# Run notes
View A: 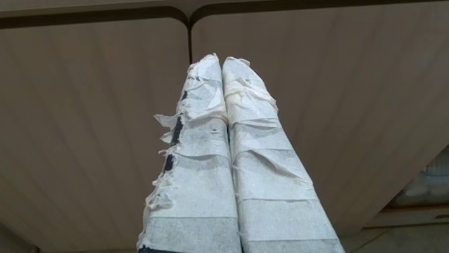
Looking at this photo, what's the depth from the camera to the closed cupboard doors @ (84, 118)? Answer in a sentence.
The distance between the lens and the closed cupboard doors @ (84, 118) is 51.0 centimeters.
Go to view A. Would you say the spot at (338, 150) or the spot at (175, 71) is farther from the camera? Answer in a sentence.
Of the spot at (338, 150) and the spot at (175, 71), the one sitting further away is the spot at (338, 150).
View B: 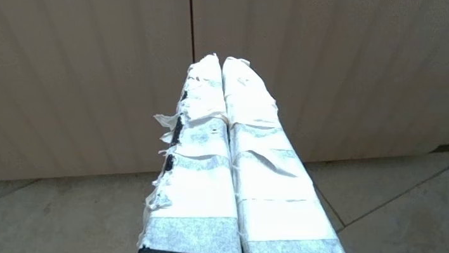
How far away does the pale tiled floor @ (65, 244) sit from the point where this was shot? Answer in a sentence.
The estimated depth of the pale tiled floor @ (65, 244) from the camera is 68.8 centimeters.
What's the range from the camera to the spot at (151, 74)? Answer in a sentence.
The spot at (151, 74) is at a depth of 47.5 centimeters.
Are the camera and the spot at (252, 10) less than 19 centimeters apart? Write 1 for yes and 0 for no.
0
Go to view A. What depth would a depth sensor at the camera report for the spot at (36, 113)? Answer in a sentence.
The range from the camera to the spot at (36, 113) is 49.2 centimeters.
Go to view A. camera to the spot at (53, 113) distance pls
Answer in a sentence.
The depth of the spot at (53, 113) is 49.5 centimeters.
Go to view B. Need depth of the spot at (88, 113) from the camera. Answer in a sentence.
Measured from the camera, the spot at (88, 113) is 53.4 centimeters away.
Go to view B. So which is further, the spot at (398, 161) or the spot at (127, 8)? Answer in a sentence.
For the spot at (398, 161) versus the spot at (127, 8), the deeper object is the spot at (398, 161).
